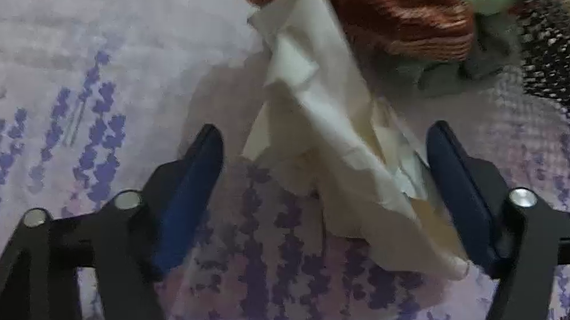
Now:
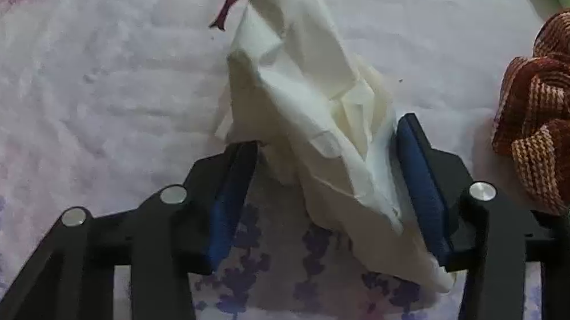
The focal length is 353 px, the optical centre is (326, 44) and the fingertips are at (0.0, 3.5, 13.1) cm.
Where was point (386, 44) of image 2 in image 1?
[150, 0]
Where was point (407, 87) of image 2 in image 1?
[151, 32]
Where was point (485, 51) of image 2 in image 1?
[234, 2]
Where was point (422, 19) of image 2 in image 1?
out of view
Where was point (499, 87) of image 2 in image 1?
[249, 33]
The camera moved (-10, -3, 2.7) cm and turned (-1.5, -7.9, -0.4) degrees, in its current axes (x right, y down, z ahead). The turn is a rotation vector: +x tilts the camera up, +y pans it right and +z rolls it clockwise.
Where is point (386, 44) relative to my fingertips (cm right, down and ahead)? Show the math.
In image 1: (150, 0)
Lens distortion: too large to triangulate
Depth ≈ 16.1 cm
Right of the camera = (x - centre x) × depth / focal length = (386 - 326) × 16.1 / 353 = 2.7 cm
Down from the camera = (y - centre y) × depth / focal length = (44 - 44) × 16.1 / 353 = 0.0 cm
From the fingertips = (right, down, depth) - fingertips = (2.7, 0.0, 16.1) - (0.0, 3.5, 13.1) = (2.7, -3.5, 3.0) cm
Between the fingers? no
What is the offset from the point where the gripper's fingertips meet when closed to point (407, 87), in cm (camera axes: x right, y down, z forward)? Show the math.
In image 1: (151, 32)
Lens distortion: too large to triangulate
Depth ≈ 14.7 cm
Right of the camera = (x - centre x) × depth / focal length = (407 - 326) × 14.7 / 353 = 3.4 cm
Down from the camera = (y - centre y) × depth / focal length = (87 - 44) × 14.7 / 353 = 1.8 cm
From the fingertips = (right, down, depth) - fingertips = (3.4, 1.8, 14.7) - (0.0, 3.5, 13.1) = (3.4, -1.7, 1.6) cm
Between the fingers? no
